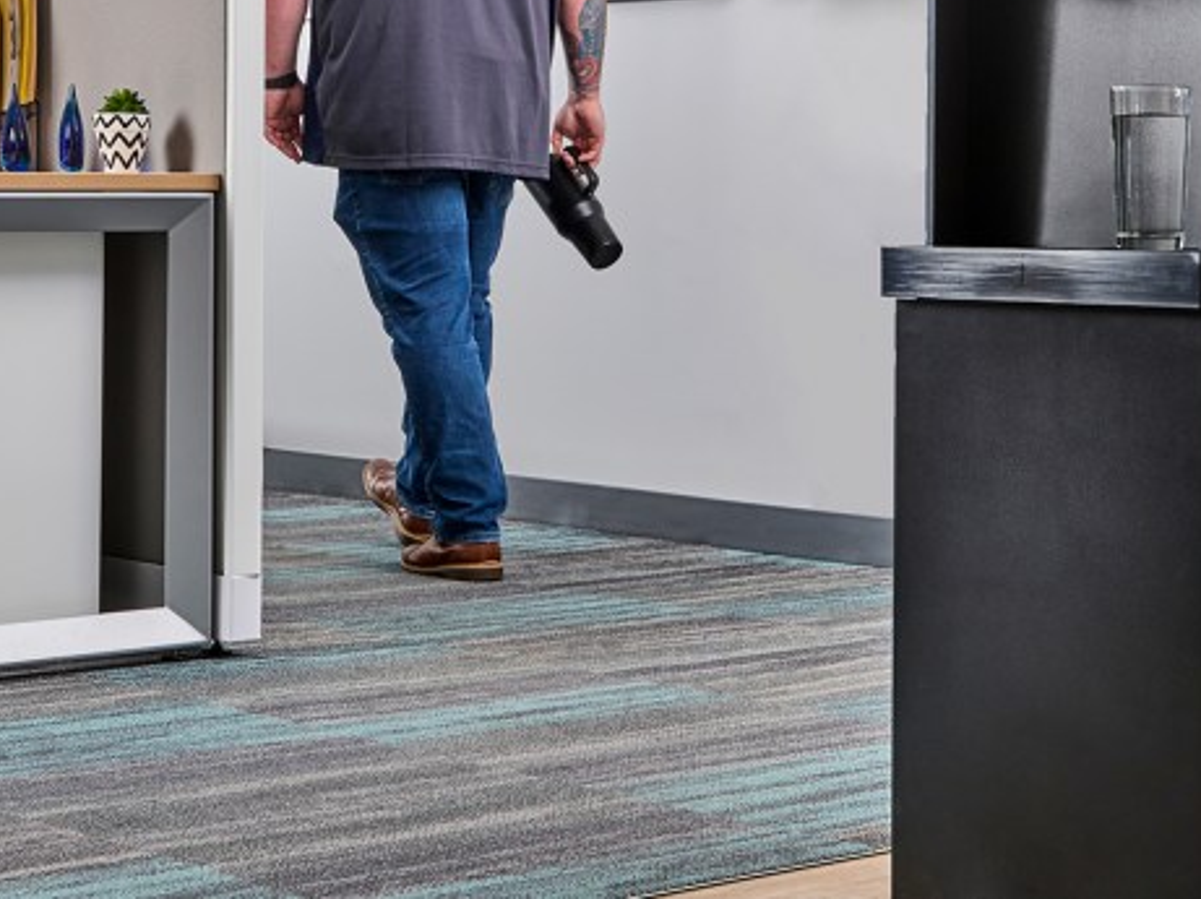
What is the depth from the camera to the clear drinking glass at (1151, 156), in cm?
208.8
